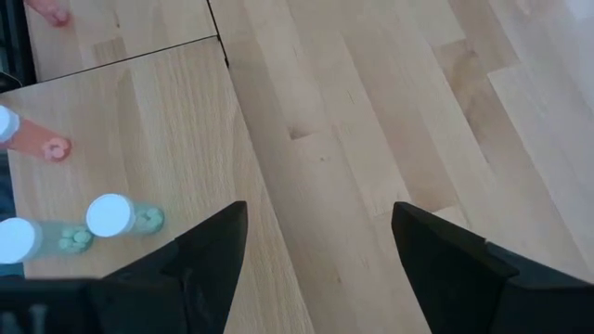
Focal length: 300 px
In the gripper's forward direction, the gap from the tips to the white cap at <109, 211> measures 0.07m.
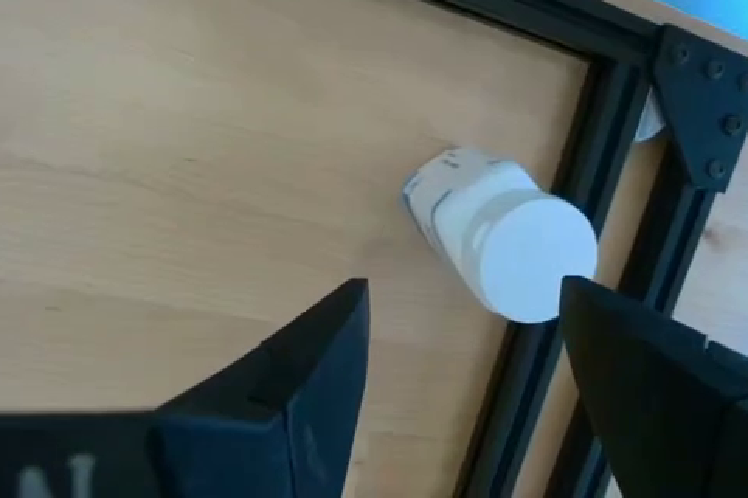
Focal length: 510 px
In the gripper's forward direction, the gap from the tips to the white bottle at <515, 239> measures 0.04m.
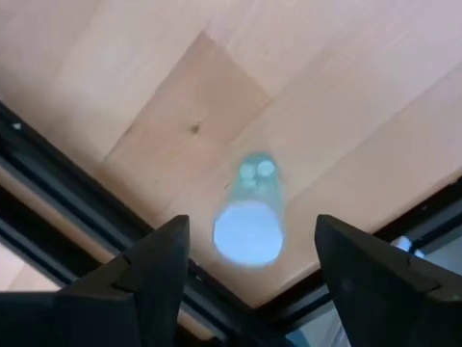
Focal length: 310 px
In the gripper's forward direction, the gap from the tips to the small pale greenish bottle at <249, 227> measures 0.01m.
